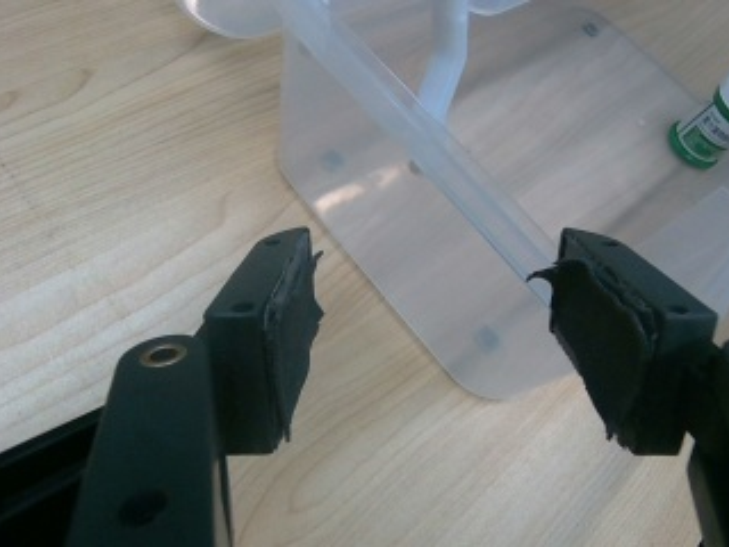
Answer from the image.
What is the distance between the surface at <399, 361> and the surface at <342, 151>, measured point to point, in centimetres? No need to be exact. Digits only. 9
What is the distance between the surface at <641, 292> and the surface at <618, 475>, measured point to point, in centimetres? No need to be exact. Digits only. 18
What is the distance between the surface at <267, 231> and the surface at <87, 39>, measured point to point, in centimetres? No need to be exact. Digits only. 14
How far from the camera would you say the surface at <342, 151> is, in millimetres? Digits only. 196
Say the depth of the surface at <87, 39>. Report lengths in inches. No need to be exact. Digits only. 10
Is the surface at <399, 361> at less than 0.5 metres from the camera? Yes
